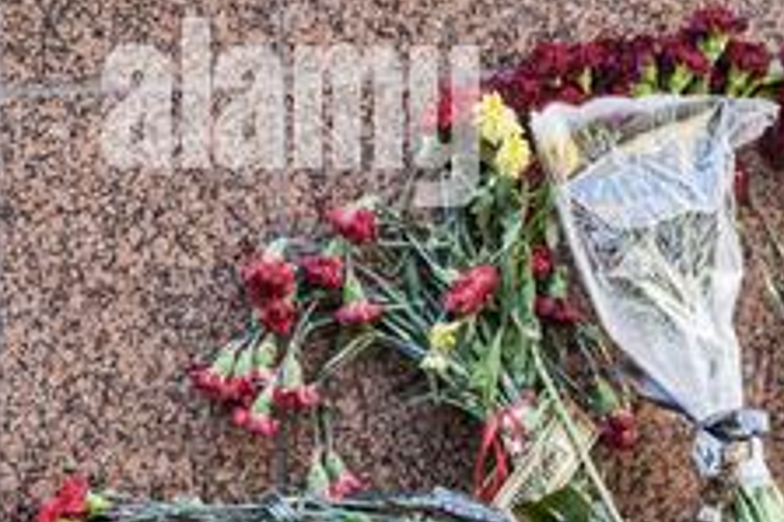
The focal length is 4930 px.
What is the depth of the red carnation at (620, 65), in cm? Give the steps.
Edge pixels: (590, 66), (646, 66)
True span ≈ 9.7 cm
Span in pixels = 646 - 590 = 56 px
Distance = focal length × true span / span in pixels = 4930 × 9.7 / 56 = 853.9 cm
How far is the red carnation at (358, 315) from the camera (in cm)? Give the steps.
Edge pixels: (334, 313), (382, 313)
True span ≈ 8.1 cm
Span in pixels = 382 - 334 = 48 px
Distance = focal length × true span / span in pixels = 4930 × 8.1 / 48 = 831.9 cm
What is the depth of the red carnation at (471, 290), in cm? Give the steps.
Edge pixels: (492, 265), (451, 316)
True span ≈ 11.0 cm
Span in pixels = √((492 - 451)² + (316 - 265)²) = 65 px
Distance = focal length × true span / span in pixels = 4930 × 11.0 / 65 = 834.3 cm
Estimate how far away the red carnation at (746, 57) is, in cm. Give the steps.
Edge pixels: (725, 51), (771, 60)
True span ≈ 8.3 cm
Span in pixels = √((771 - 725)² + (60 - 51)²) = 47 px
Distance = focal length × true span / span in pixels = 4930 × 8.3 / 47 = 870.6 cm
